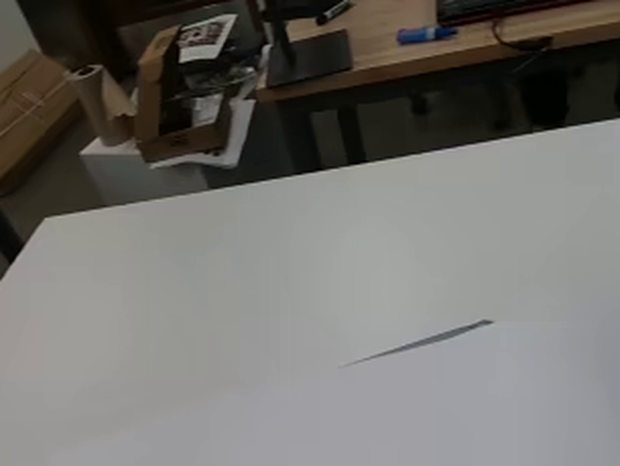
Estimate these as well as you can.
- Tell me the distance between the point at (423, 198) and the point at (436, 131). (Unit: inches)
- 64.6 in.
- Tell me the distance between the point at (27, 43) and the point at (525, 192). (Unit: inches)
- 104.7 in.
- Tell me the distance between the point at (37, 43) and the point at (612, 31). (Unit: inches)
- 94.9 in.
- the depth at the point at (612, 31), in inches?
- 39.9 in.
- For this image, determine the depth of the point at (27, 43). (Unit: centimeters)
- 265.6 cm.
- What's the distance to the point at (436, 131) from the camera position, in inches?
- 83.8 in.
